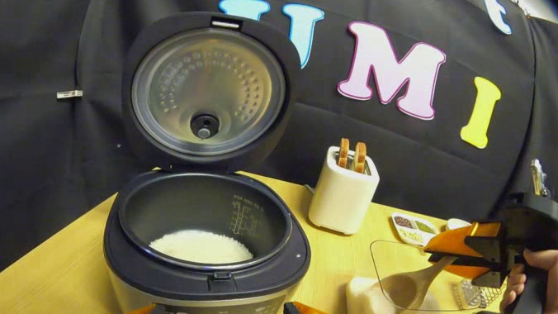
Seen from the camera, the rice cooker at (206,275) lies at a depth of 19.8 centimeters.
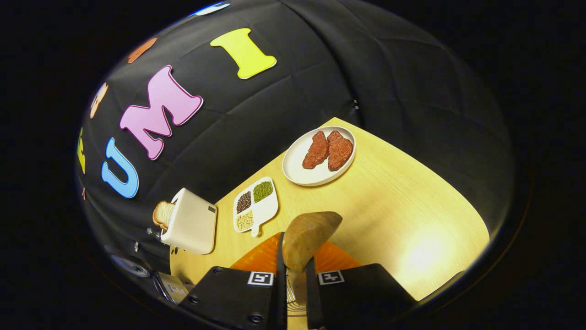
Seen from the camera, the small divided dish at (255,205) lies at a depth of 36.2 centimeters.
